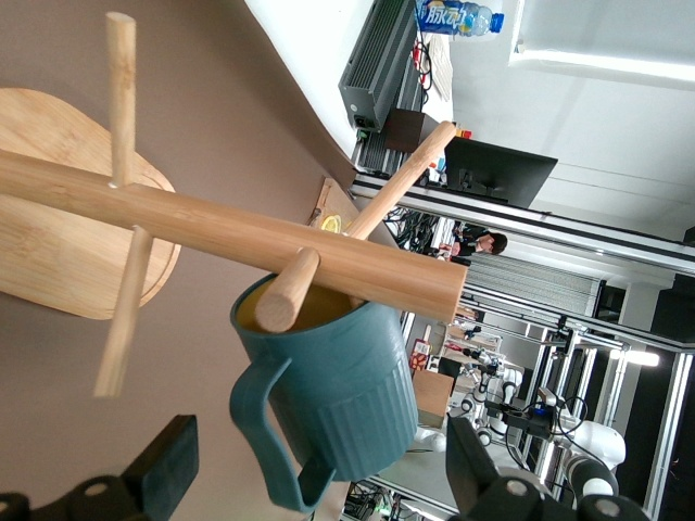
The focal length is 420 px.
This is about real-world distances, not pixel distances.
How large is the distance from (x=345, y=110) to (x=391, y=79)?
11.4cm

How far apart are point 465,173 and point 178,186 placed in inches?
45.38

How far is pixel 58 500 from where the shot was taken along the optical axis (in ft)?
0.343

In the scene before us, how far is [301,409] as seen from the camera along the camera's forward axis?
0.197 meters

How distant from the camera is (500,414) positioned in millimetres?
1241

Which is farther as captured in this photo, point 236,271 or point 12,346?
point 236,271

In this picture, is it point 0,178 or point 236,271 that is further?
point 236,271

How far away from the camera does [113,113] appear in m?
0.183

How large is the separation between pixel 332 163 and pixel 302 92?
18.4cm

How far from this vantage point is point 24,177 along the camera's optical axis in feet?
0.709

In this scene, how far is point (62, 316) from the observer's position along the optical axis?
327 mm

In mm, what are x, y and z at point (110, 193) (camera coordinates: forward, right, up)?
(207, -119, 36)

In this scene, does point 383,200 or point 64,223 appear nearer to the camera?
point 383,200

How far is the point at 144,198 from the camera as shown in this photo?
0.203 m

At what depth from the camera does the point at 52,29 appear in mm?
271

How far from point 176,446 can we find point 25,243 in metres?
0.235

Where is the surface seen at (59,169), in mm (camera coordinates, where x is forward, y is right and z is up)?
(218, -153, 50)

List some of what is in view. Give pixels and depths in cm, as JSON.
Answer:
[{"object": "cup", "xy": [359, 379], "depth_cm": 19.1}, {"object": "pole", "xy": [217, 228], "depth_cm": 18.9}]
